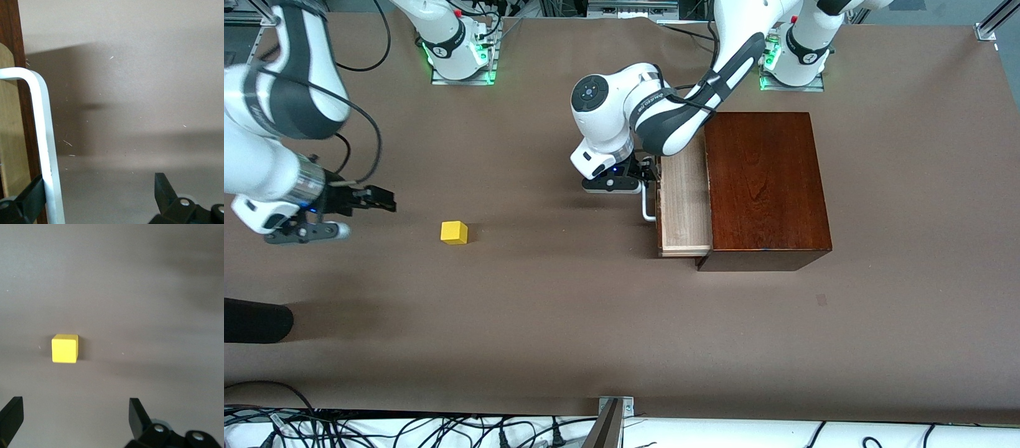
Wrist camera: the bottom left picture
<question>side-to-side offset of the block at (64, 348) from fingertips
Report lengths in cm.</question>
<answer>It comes to 3.9 centimetres left.</answer>
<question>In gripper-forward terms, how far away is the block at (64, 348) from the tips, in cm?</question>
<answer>21.0 centimetres.</answer>
